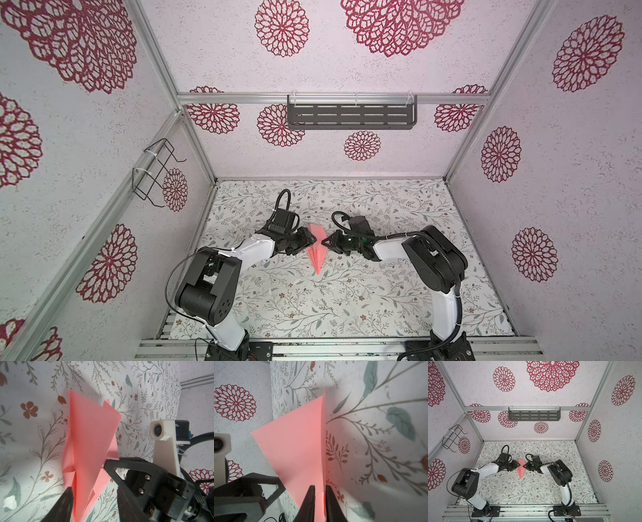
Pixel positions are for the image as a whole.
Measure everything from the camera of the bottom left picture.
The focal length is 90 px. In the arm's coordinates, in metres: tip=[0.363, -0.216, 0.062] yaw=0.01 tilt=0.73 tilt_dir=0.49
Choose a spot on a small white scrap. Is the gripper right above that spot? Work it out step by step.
Small white scrap: at (10, 501)
Going straight down, the gripper lands at: (70, 470)
Gap right in the image ~ -0.070 m
Gap up in the image ~ -0.012 m
Image right, in the arm's axes = (cos(yaw), sin(yaw)) = (cos(0.01), sin(0.01)) = (1.000, 0.010)
Image up, in the arm's axes = (-sin(yaw), cos(yaw)) = (-0.010, 1.000)
Move = gap right * image right + gap up * image up = -0.070 * (1.000, 0.010) + (-0.012) * (-0.010, 1.000) = (-0.070, -0.013) m
Goal = tip + move = (0.363, -0.216) + (-0.070, -0.013) = (0.293, -0.229) m
Distance to move = sqrt((-0.070)**2 + (-0.013)**2) = 0.071 m
Lined up (within 0.02 m)? 0.071 >= 0.02, so no
